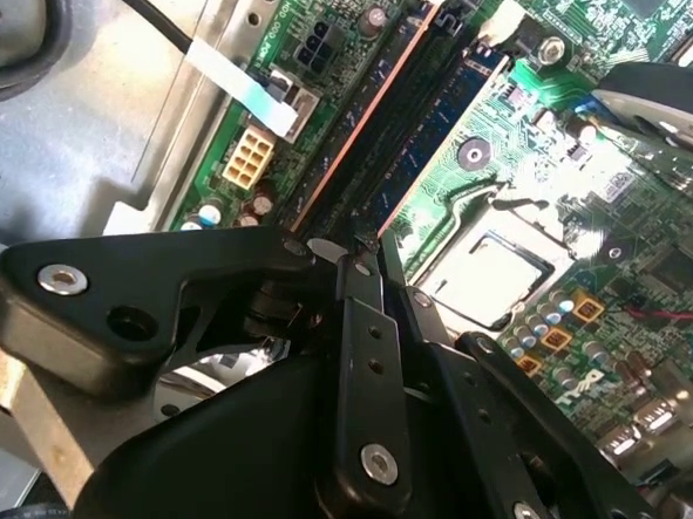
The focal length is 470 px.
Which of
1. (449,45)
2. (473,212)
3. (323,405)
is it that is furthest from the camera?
(473,212)

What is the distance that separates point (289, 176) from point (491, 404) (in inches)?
4.04

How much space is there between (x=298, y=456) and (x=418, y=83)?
0.12 metres

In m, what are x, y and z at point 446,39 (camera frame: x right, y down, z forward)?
(0.030, -0.066, 0.139)

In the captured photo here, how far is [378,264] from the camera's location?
0.14 metres

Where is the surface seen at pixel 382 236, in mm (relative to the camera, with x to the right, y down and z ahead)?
(12, -8, 157)

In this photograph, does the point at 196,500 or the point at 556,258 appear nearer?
the point at 196,500

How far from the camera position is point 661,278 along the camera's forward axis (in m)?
0.19

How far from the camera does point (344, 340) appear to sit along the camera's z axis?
0.09 m

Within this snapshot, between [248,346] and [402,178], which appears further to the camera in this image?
[402,178]

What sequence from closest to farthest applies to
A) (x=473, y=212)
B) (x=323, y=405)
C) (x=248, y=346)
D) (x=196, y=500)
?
1. (x=196, y=500)
2. (x=323, y=405)
3. (x=248, y=346)
4. (x=473, y=212)

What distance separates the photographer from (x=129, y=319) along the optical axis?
0.235ft

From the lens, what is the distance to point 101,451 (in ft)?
0.20

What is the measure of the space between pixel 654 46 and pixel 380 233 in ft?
0.35

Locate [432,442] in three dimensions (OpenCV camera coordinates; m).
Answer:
(0.015, 0.032, 0.080)

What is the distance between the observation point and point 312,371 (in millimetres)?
85

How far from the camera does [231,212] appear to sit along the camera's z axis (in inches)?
6.58

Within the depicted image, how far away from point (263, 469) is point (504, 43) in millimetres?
129

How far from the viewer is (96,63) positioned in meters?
0.16

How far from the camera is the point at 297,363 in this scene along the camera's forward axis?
85 mm

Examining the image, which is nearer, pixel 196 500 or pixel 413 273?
pixel 196 500

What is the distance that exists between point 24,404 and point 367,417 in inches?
1.98

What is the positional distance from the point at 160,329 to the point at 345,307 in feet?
0.13
